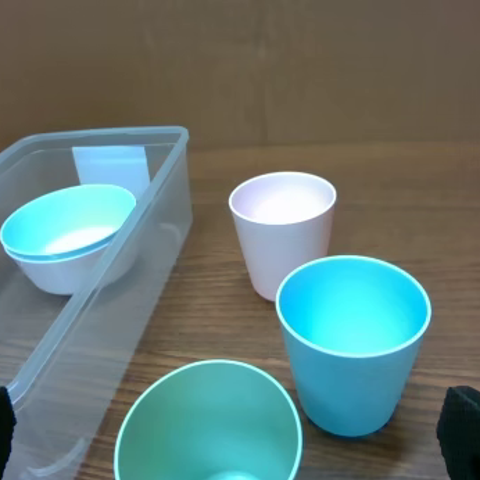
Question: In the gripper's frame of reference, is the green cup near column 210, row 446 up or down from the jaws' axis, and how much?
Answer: 117 mm down

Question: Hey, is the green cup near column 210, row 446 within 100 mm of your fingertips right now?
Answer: no

